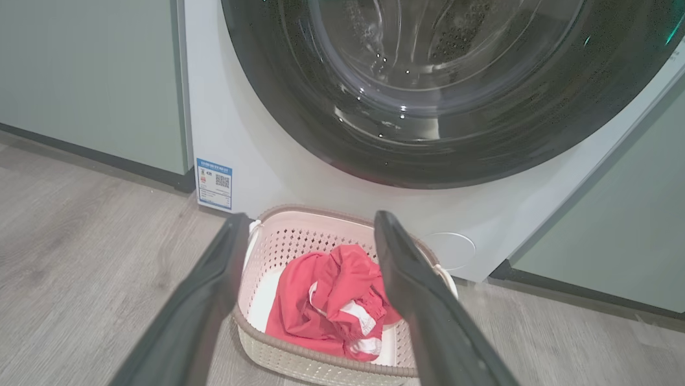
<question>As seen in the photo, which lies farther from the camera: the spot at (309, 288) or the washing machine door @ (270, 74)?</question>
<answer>The spot at (309, 288)</answer>
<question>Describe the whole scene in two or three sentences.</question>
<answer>A white front-loading washing machine with a dark round door stands between pale grey-green panels on a light wood-look floor. In front of it is a pale pink and beige perforated basket holding crumpled red and white fabric. Two dark, blurry gripper fingers reach in from the bottom of the view, and a blue and white label is stuck to the lower left of the machine.</answer>
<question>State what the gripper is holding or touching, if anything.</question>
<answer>The gripper's jaws are open and don't appear to be holding anything.</answer>
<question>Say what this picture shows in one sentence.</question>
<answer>A basket with red and white fabric in it sits on the floor in front of a white front-loading washing machine, seen between two gripper fingers.</answer>
